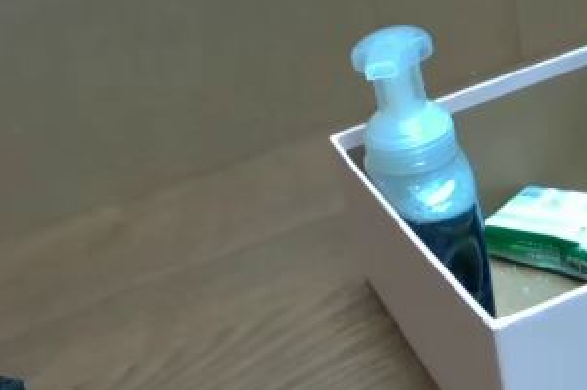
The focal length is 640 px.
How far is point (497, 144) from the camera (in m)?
0.395
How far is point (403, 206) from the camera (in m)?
0.286
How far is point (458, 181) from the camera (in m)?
0.283
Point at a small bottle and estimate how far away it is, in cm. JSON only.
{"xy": [417, 161], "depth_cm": 28.0}
